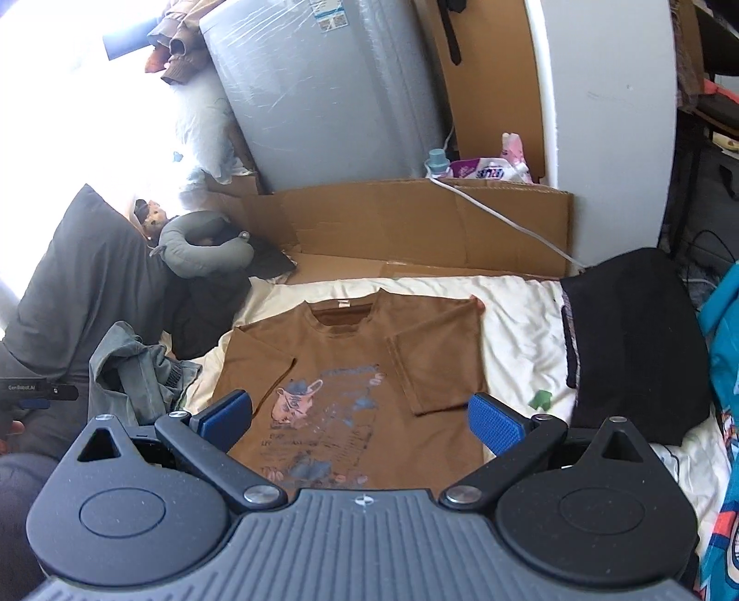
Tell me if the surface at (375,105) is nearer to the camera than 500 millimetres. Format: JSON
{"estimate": false}
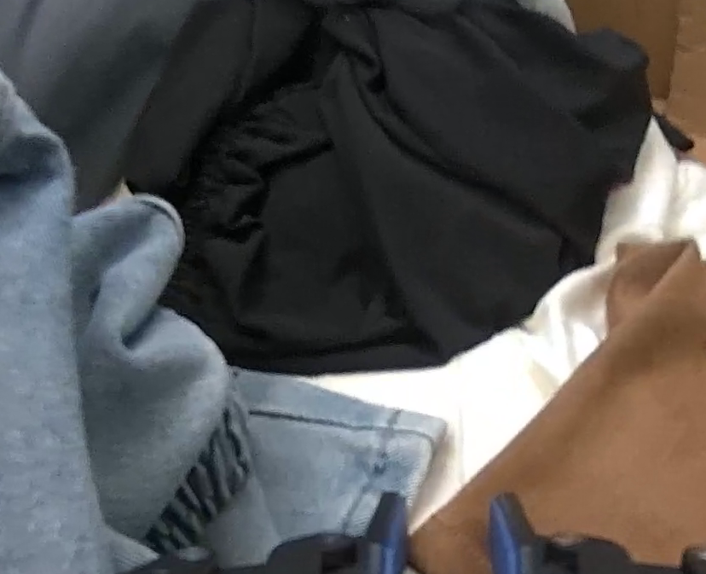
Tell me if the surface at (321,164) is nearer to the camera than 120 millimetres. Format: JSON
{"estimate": false}
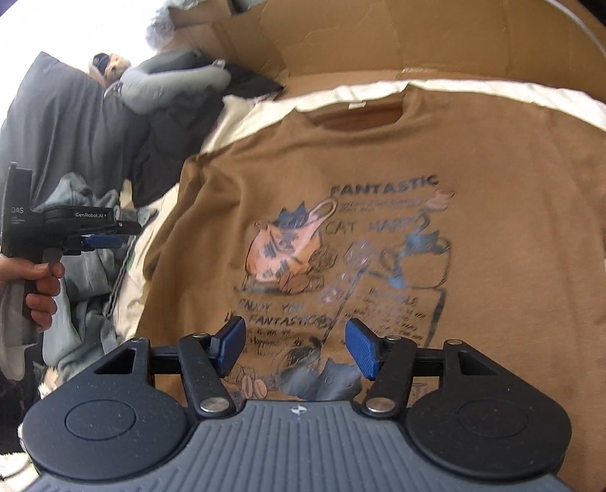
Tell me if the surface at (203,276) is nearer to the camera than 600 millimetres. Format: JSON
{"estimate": true}
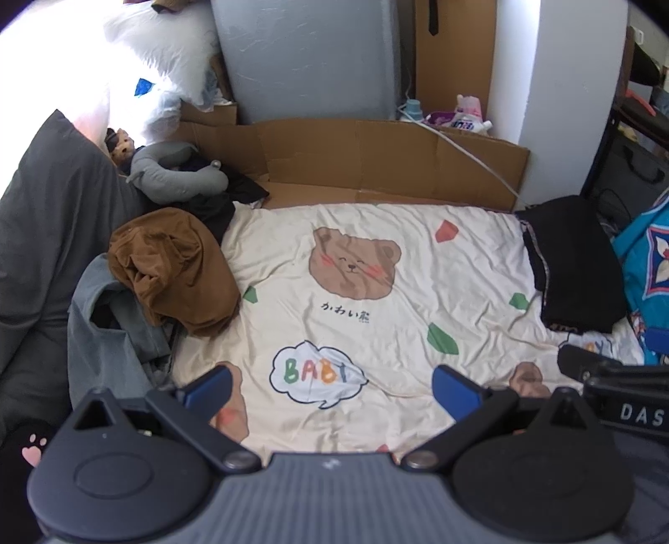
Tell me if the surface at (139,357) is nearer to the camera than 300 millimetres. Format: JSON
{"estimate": false}
